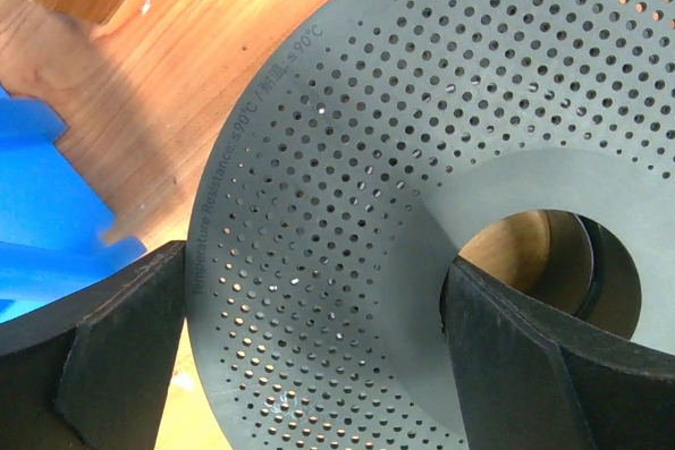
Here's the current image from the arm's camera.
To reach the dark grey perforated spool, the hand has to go right.
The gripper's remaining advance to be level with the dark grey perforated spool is 0.022 m.
